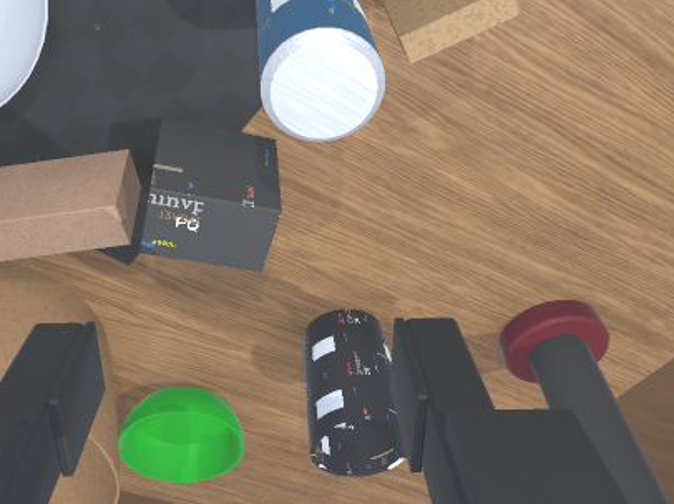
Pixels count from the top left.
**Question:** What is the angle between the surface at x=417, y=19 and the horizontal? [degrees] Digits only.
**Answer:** 89

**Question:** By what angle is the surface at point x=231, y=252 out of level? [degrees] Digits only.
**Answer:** 0

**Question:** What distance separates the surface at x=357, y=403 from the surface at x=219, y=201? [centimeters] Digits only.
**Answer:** 20

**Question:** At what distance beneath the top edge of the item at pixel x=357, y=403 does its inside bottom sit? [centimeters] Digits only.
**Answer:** 10

